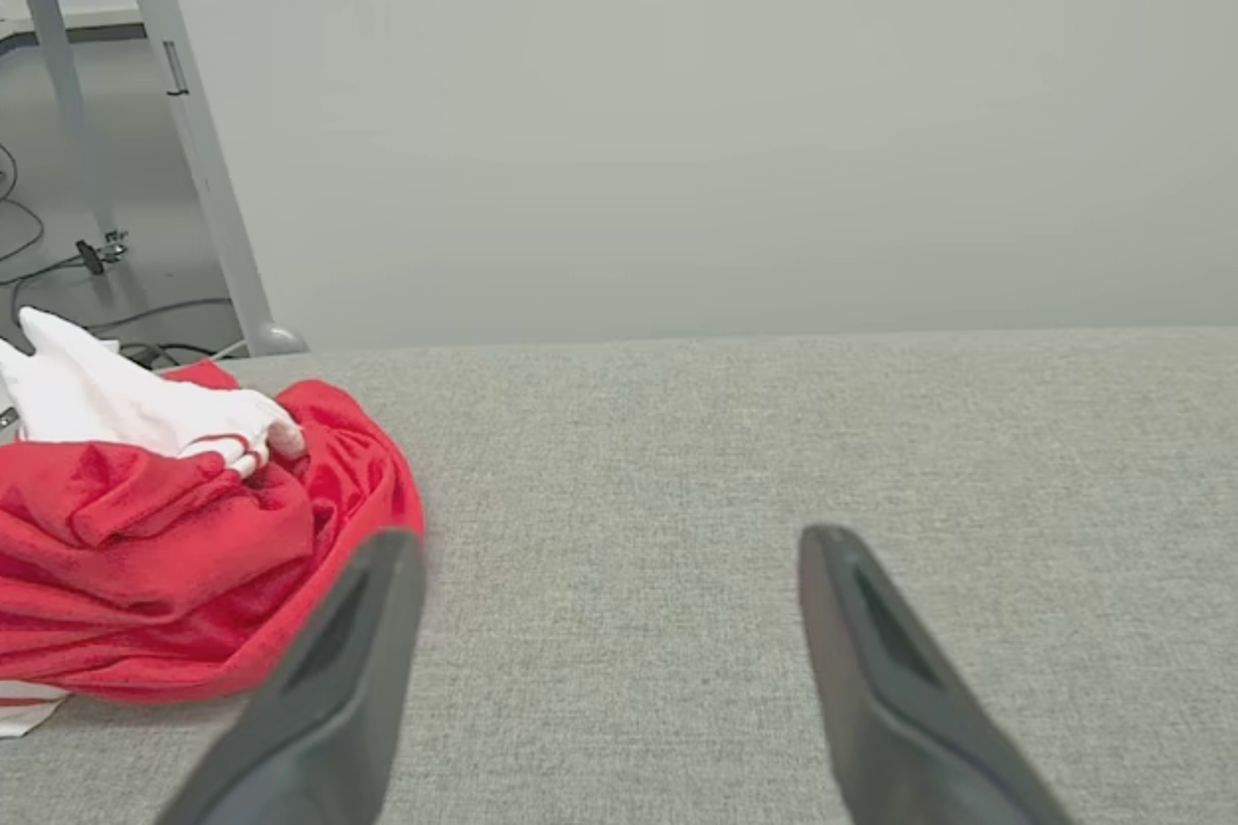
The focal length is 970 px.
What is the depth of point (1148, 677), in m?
0.266
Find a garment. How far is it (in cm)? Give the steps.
Position in the image: (119, 578)
Endpoints: (48, 442), (91, 692)
Size in the image = sqrt((91 - 48)**2 + (692 - 442)**2) = 254 px
Real size ~ 7.3 cm
Depth = focal length * real size / size in the image = 970 * 7.3 / 254 = 27.9 cm
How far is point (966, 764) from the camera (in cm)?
7.5
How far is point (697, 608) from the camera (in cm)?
30.3
